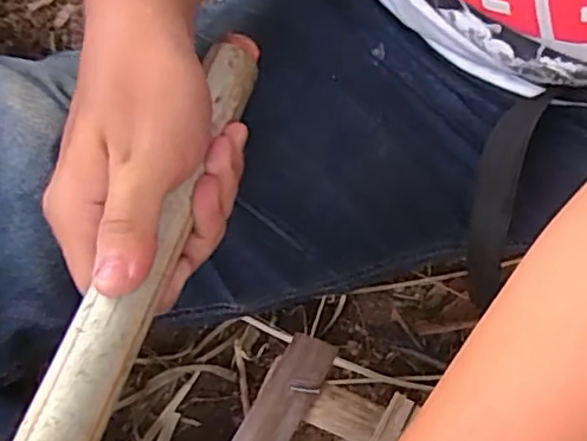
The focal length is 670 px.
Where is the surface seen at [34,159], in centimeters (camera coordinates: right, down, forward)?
(-11.7, -2.4, 32.9)

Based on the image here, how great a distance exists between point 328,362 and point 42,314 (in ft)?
0.486

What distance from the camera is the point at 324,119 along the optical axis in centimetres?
37.5

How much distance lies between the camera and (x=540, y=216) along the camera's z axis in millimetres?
379

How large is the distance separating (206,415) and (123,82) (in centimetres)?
24.1

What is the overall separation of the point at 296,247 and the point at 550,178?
0.486 ft

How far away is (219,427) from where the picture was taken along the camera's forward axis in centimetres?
42.3

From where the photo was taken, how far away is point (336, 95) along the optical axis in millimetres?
379

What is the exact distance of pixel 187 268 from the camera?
0.278 meters

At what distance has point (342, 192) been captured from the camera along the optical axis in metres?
0.368

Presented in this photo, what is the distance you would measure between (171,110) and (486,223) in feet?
0.631

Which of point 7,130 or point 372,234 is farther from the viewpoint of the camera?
point 372,234

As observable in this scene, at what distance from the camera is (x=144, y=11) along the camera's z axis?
27.8cm

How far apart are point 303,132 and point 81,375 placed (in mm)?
191

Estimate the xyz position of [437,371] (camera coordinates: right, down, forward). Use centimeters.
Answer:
(9.9, 10.4, 43.8)

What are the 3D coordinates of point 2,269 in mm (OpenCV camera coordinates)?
(-130, 25, 316)

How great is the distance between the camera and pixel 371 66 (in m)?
0.382

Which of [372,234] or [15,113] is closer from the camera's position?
[15,113]

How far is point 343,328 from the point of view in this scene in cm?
46.3

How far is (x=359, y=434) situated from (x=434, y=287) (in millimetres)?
166
